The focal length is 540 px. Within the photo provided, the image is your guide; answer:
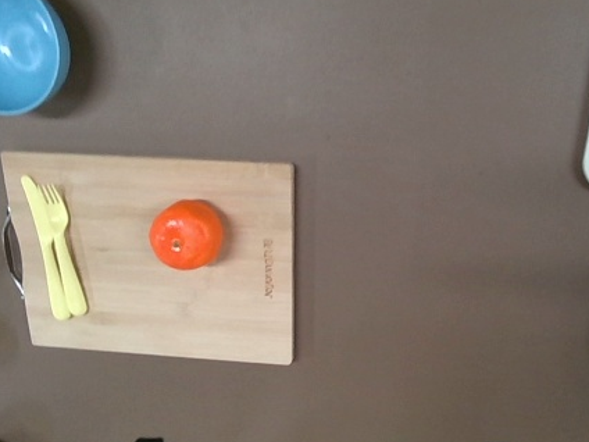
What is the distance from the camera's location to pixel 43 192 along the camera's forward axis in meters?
0.644

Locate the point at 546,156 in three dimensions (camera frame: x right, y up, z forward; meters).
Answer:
(0.265, 0.069, 0.547)

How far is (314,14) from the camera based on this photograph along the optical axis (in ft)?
1.846

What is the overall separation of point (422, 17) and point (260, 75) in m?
0.176

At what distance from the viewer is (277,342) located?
638 mm

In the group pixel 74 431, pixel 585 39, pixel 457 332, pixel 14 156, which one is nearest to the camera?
pixel 585 39

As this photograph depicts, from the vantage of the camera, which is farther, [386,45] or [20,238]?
[20,238]

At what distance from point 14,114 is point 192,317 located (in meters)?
0.282

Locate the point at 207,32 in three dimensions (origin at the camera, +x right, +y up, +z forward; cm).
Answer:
(-8.7, 19.3, 58.7)

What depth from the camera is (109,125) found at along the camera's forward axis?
2.068ft

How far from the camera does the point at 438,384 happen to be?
62.5cm

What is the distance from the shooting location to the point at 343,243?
609 mm

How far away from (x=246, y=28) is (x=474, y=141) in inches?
10.33

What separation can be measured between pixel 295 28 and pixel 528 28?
0.234 meters

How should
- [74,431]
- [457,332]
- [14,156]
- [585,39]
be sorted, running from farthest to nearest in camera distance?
[74,431]
[14,156]
[457,332]
[585,39]

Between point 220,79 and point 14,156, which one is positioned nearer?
point 220,79

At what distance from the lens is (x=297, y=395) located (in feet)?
2.175

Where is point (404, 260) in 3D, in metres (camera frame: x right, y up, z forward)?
(0.126, -0.045, 0.601)

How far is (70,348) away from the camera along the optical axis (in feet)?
2.312

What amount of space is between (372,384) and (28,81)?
512 millimetres

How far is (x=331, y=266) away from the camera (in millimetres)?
618

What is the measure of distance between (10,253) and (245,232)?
295 mm
